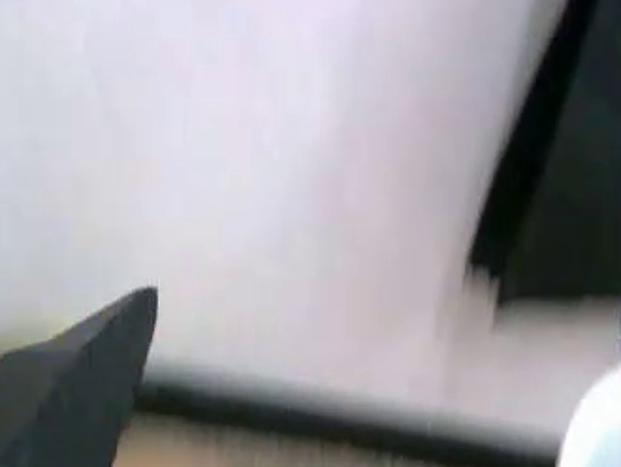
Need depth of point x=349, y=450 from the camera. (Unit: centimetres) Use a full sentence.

Looking through the camera, point x=349, y=450 is about 60.8 cm away.

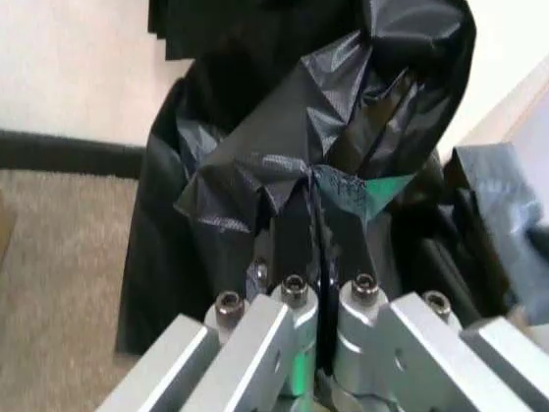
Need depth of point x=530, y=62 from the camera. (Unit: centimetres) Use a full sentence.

Looking through the camera, point x=530, y=62 is about 57.3 cm away.

